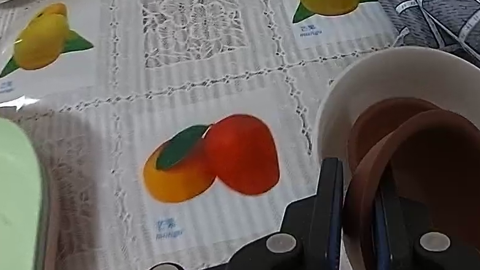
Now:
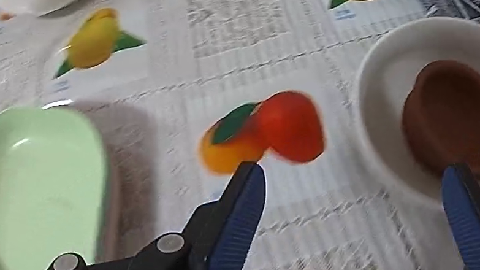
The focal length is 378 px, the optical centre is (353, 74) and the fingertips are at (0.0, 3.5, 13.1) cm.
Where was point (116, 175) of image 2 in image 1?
[55, 193]
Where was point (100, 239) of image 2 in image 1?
[38, 261]
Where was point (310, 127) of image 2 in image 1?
[263, 156]
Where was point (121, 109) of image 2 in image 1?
[65, 119]
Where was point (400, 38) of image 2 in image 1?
[372, 66]
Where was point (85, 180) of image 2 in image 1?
[23, 195]
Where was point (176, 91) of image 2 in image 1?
[123, 104]
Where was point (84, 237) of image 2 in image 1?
[23, 257]
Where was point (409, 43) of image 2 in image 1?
[381, 72]
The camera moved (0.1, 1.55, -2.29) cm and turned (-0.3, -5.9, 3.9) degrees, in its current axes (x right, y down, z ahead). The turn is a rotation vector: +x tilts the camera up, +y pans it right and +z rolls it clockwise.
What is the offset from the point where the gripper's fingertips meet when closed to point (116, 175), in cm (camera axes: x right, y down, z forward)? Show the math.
Same point in image 1: (55, 193)
Lens distortion: too large to triangulate
Depth ≈ 19.2 cm
Right of the camera ≈ -14.5 cm
Down from the camera ≈ 6.2 cm
From the fingertips = (right, down, depth) - fingertips = (-14.5, 6.2, 19.2) - (0.0, 3.5, 13.1) = (-14.5, 2.7, 6.1) cm
Would closing now pinch that exact spot? no
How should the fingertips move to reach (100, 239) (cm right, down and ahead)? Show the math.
Same point in image 1: (38, 261)
Lens distortion: too large to triangulate
Depth ≈ 15.9 cm
Right of the camera ≈ -13.9 cm
Down from the camera ≈ 9.1 cm
From the fingertips = (right, down, depth) - fingertips = (-13.9, 9.1, 15.9) - (0.0, 3.5, 13.1) = (-13.9, 5.6, 2.8) cm
Would closing now pinch that exact spot? no
